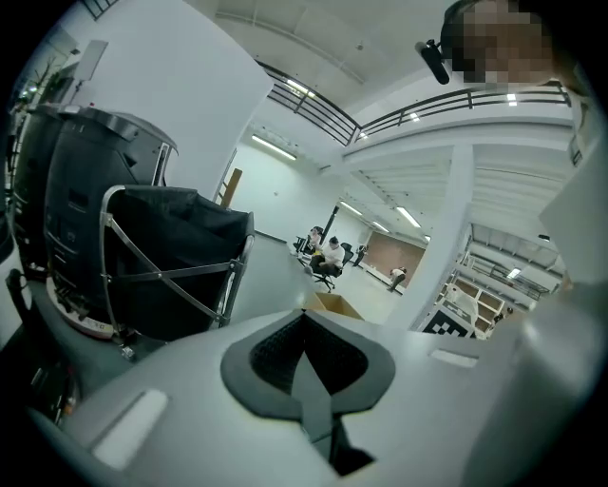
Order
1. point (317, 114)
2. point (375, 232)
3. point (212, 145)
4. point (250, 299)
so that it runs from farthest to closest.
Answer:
point (375, 232)
point (317, 114)
point (250, 299)
point (212, 145)

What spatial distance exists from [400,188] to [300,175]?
2.650 m

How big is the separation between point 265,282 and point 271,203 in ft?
8.729

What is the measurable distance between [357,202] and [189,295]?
5346 millimetres

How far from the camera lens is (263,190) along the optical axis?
366.9 cm

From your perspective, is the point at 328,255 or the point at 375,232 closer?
the point at 328,255

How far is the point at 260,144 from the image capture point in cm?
328.8

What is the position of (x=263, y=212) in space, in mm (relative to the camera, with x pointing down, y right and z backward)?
(-797, -1110, -3833)

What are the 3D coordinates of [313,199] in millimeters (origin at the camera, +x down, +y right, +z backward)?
(-1273, 272, -4220)

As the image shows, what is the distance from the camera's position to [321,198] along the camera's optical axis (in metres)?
4.305

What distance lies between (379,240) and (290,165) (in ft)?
15.194

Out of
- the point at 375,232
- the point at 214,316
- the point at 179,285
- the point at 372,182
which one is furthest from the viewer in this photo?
the point at 375,232

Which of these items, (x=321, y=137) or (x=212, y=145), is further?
(x=321, y=137)

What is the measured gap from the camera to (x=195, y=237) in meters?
0.366

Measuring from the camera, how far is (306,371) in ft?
2.602

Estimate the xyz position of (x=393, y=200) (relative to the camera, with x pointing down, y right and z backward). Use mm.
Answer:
(-1200, 2606, -3699)

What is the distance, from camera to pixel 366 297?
340.4cm

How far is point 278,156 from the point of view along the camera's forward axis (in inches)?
139.44

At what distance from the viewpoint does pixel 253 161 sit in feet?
11.018

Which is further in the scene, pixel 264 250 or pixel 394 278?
pixel 394 278

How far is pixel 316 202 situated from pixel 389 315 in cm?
370.3

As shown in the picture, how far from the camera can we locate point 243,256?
0.397 meters

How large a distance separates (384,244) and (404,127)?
15.753 ft
